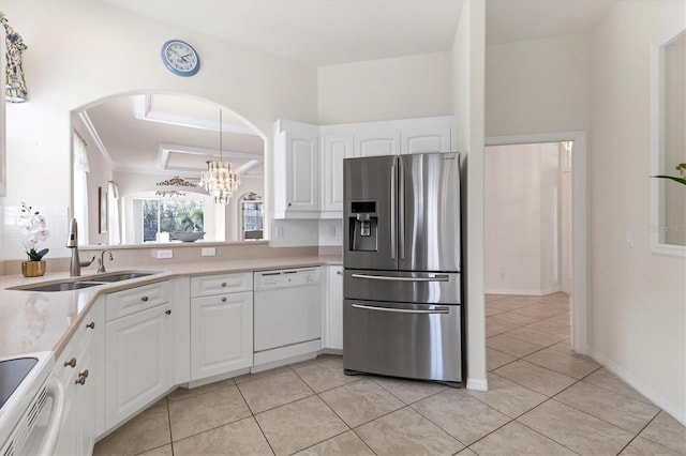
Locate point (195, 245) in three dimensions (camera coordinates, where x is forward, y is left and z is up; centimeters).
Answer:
(297, 131, -16)

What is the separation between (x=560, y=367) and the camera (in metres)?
2.75

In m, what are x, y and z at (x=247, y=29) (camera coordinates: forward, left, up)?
(2.94, 0.85, 1.75)

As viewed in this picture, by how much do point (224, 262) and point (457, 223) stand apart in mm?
1966

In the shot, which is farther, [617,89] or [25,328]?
[617,89]

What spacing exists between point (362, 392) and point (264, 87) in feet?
9.50

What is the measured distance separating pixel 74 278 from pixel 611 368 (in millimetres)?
3978

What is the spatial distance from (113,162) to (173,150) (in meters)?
2.24

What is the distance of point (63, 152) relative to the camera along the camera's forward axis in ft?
7.91

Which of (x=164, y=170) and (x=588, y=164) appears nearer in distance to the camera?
(x=588, y=164)

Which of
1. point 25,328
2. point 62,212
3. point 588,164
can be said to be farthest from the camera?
point 588,164

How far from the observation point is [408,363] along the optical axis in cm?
249

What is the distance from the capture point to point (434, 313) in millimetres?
2445

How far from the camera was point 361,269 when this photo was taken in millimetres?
2625

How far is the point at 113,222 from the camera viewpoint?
24.5 feet

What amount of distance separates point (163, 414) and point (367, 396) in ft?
4.32

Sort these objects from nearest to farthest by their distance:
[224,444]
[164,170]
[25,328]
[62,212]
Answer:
1. [25,328]
2. [224,444]
3. [62,212]
4. [164,170]

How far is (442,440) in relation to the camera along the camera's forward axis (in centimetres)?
183

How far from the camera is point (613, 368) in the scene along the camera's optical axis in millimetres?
2654

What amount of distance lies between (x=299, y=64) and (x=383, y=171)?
178 centimetres

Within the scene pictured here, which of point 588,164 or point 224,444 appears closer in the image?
point 224,444

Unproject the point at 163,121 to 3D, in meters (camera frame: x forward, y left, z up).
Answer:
(4.64, 2.51, 1.49)

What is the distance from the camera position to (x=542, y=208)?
5352mm
